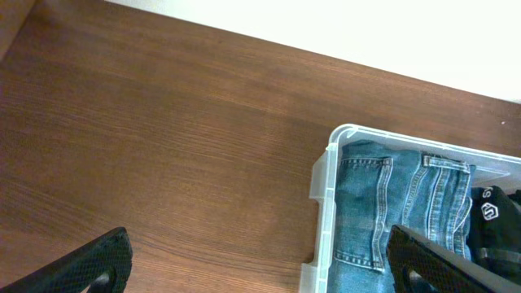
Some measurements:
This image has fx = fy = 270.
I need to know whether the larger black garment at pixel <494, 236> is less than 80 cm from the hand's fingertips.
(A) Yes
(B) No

(A) Yes

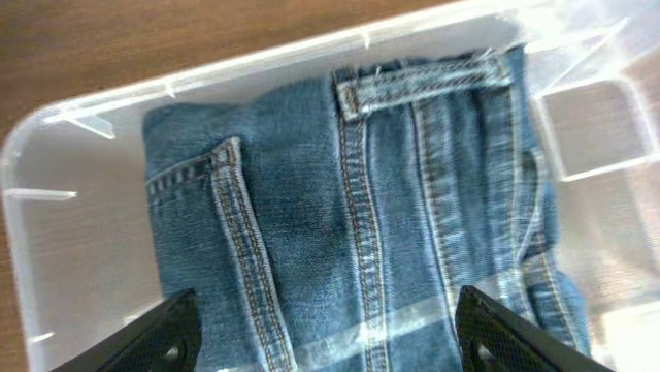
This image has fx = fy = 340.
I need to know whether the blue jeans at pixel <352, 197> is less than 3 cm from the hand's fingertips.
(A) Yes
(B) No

(B) No

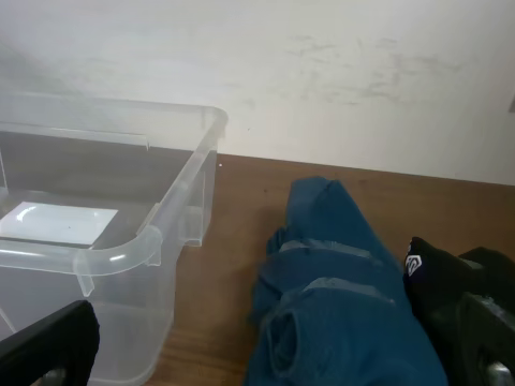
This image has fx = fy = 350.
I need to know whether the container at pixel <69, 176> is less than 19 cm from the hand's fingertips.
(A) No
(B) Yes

(A) No

